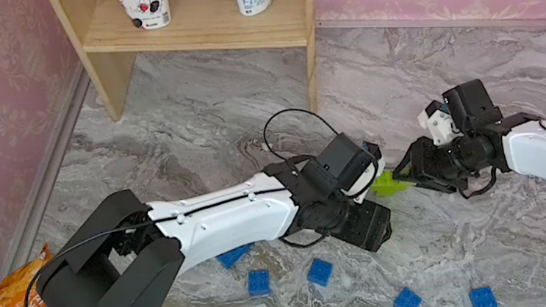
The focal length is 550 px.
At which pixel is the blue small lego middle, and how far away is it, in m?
(320, 272), 0.863 m
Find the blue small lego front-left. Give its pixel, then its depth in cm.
(258, 281), 85.5 cm
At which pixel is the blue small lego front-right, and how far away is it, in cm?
(484, 301), 83.5 cm
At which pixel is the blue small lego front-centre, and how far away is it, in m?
(407, 301), 0.834 m
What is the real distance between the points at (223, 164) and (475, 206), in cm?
45.9
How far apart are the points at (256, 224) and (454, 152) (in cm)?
36.4
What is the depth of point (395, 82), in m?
1.13
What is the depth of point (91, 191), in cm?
97.7
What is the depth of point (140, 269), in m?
0.45
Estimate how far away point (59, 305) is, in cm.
46.6
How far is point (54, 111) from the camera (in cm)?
112.6
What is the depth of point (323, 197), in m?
0.66
